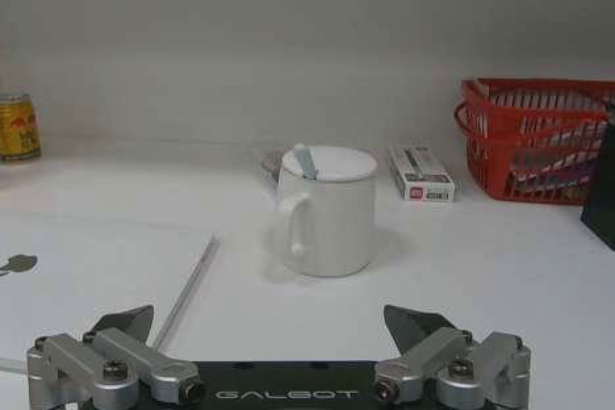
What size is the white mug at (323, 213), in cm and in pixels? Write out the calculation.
Physical size ≈ 11.9 cm
Endpoints: (321, 276), (327, 146)
Size in pixels = √((327 - 321)² + (276 - 146)²) = 130 px
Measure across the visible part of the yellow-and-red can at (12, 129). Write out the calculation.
Physical size ≈ 9.1 cm
Endpoints: (8, 96), (17, 160)
Size in pixels = √((17 - 8)² + (160 - 96)²) = 65 px
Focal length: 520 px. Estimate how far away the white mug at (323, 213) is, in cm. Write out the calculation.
Depth = focal length × physical size / size in pixels = 520 × 11.9 / 130 = 47.6 cm
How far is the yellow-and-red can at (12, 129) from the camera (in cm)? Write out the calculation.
Depth = focal length × physical size / size in pixels = 520 × 9.1 / 65 = 72.8 cm
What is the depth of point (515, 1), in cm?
67.2
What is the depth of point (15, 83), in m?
0.846
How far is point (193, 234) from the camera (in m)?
0.512
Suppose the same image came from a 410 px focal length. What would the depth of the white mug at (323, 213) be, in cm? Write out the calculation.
Depth = focal length × physical size / size in pixels = 410 × 11.9 / 130 = 37.5 cm
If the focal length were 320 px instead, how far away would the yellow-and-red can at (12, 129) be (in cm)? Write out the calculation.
Depth = focal length × physical size / size in pixels = 320 × 9.1 / 65 = 44.8 cm
